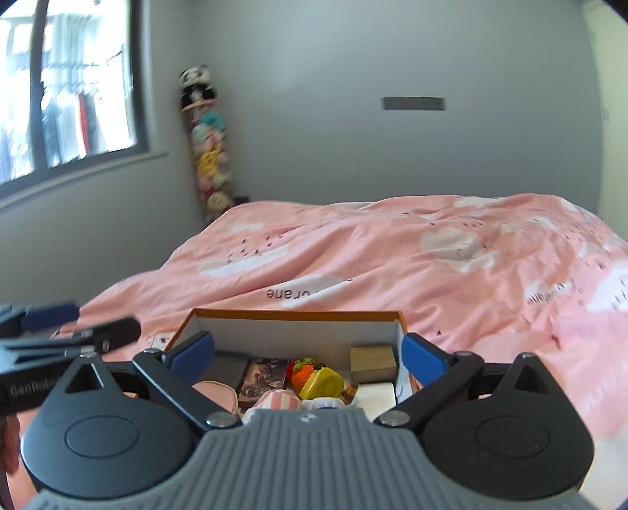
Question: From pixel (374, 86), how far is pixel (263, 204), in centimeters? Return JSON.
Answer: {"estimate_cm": 127.2}

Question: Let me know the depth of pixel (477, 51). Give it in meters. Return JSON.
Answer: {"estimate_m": 1.380}

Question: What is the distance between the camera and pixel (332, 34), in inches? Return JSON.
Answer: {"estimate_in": 63.3}

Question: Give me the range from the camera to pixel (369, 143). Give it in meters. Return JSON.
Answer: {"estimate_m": 1.886}

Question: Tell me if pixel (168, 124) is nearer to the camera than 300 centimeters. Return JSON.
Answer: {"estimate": true}

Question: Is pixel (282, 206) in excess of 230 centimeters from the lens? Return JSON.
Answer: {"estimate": false}

